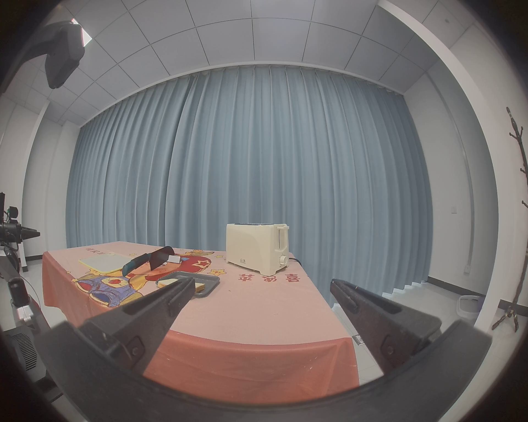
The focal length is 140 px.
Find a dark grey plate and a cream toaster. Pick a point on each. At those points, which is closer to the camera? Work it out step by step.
Dark grey plate: at (211, 282), depth ≈ 36.3 cm
Cream toaster: at (253, 246), depth ≈ 45.9 cm
Comparison: 36.3 < 45.9
Closer to the camera: dark grey plate
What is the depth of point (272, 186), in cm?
122.8
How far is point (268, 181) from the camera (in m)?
1.261
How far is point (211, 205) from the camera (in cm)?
124.7
